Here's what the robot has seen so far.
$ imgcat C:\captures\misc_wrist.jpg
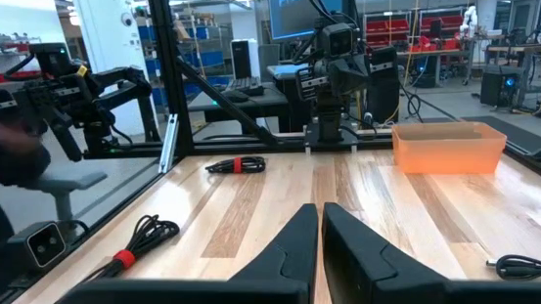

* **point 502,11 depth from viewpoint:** 3.858 metres
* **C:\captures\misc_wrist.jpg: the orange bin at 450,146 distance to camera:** 0.551 metres
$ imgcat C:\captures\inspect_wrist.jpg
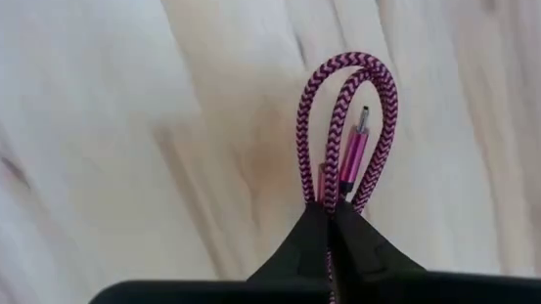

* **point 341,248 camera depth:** 0.075 metres
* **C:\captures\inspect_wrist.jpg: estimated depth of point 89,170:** 0.137 metres
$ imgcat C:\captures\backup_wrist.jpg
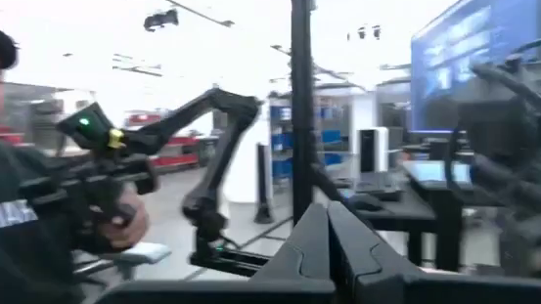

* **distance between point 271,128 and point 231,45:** 1.702 metres
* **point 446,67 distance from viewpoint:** 0.962 metres
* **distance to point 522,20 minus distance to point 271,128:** -3.078 metres
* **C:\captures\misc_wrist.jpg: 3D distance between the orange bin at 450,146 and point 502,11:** 4.560 metres
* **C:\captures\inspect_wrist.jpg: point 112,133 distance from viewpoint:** 0.136 metres
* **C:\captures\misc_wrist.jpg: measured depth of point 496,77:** 3.780 metres
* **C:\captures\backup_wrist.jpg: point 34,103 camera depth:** 3.505 metres
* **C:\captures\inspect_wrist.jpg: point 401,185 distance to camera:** 0.144 metres
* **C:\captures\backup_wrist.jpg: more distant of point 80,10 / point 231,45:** point 231,45
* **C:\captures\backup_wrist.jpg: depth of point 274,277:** 0.059 metres
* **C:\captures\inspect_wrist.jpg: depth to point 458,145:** 0.144 metres
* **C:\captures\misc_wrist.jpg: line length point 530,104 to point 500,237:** 4.521 metres
